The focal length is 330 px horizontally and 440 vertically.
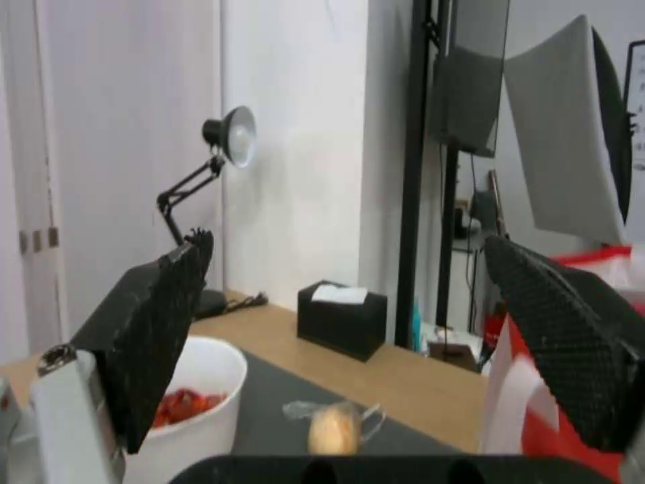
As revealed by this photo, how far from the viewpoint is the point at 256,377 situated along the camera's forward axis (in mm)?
696

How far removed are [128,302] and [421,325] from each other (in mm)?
1315

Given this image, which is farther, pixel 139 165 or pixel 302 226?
pixel 139 165

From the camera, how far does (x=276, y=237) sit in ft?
3.427

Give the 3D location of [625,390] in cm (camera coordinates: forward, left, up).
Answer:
(6.9, -6.4, -2.4)

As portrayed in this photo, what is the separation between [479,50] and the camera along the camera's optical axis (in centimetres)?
104.6

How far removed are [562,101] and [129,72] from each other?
5.564 ft

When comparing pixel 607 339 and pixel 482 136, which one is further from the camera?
pixel 482 136

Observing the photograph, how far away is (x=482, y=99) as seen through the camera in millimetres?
1147

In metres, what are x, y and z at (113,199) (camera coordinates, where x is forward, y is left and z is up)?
(1.154, 0.750, 0.116)

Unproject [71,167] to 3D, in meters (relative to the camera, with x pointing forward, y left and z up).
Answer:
(1.020, 0.799, 0.180)

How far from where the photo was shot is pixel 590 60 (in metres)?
1.196

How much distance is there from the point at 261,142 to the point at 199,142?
0.276 meters

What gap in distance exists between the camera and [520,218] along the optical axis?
261.3cm

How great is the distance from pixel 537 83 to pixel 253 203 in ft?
4.333

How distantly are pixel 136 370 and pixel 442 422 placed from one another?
61.5cm

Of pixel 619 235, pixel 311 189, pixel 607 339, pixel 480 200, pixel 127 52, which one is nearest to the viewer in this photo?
pixel 607 339

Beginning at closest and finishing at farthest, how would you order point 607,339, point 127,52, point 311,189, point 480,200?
point 607,339
point 311,189
point 127,52
point 480,200

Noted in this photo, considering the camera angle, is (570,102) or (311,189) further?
(570,102)

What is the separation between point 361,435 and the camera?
1.814ft

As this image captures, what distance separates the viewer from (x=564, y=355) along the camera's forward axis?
0.083 metres

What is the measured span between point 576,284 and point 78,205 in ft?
4.315

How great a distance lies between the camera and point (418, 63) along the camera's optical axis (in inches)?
33.73
